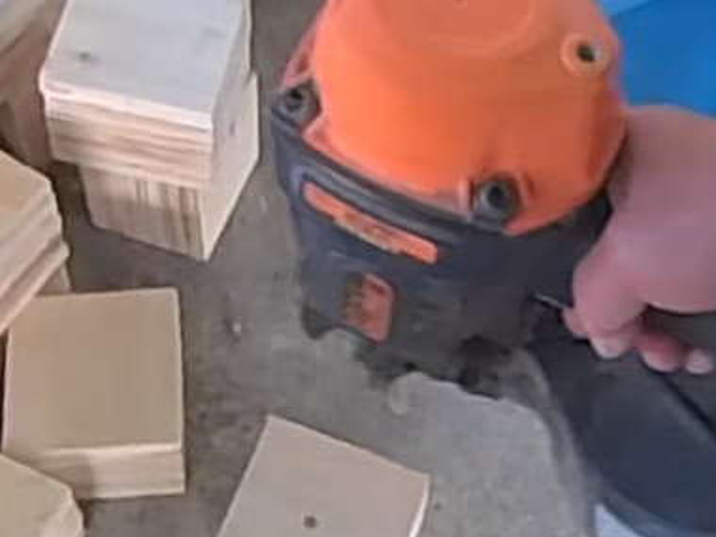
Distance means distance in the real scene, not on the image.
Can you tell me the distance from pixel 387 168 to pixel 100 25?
322 mm

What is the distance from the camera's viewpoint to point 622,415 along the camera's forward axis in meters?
0.584

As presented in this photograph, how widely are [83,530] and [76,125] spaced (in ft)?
0.733

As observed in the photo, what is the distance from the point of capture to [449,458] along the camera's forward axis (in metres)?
0.803

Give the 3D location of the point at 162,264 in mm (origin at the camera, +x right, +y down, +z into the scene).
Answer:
(-123, -2, 851)

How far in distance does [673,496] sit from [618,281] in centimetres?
12.0

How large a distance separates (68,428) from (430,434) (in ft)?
0.725

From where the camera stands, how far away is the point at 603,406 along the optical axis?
0.589 m

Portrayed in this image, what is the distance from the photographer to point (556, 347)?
601mm

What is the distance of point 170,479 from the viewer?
76.0 centimetres

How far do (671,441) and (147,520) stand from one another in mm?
334

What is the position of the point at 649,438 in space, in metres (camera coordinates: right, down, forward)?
(0.124, 0.073, 0.573)

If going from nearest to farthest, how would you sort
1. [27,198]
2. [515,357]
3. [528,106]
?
[528,106] → [515,357] → [27,198]

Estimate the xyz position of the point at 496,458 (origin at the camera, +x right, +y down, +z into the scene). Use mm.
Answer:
(83, 114, 806)

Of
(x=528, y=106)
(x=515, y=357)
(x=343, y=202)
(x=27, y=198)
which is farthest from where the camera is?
(x=27, y=198)

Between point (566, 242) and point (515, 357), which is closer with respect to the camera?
point (566, 242)

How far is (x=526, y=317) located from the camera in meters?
0.599

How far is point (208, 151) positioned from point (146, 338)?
0.355 feet

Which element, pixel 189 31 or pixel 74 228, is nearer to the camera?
pixel 189 31

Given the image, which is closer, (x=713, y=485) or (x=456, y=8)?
(x=456, y=8)

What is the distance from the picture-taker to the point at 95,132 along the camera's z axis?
29.27 inches

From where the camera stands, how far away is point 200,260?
852 millimetres

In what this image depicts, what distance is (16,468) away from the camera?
0.697 metres
